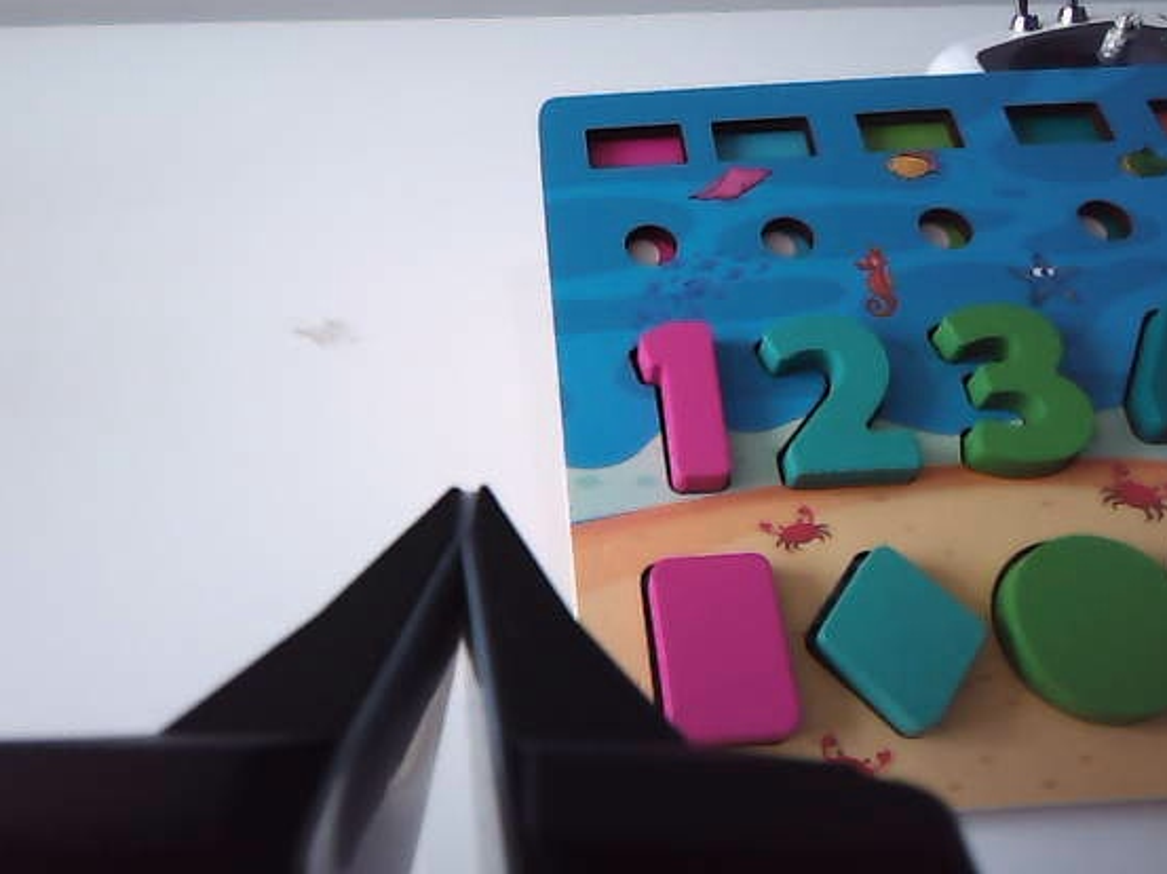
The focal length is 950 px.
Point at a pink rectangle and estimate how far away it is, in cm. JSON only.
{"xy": [722, 647], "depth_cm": 16.6}
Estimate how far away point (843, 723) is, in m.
0.168
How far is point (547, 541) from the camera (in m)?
0.224
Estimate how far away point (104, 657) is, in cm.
20.4
